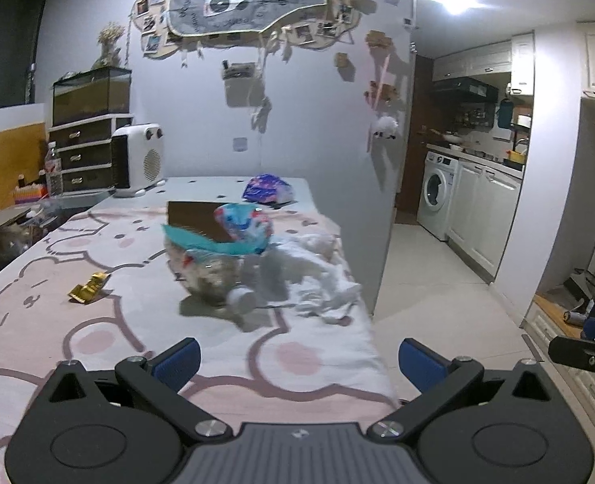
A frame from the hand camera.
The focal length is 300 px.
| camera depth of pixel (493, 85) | 215.8 cm |
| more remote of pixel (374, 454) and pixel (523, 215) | pixel (523, 215) |
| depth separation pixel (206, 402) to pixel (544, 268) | 112.2 cm |
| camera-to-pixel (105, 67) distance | 80.4 cm |
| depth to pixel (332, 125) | 113.7 cm |
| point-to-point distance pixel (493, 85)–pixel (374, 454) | 323.0 cm |
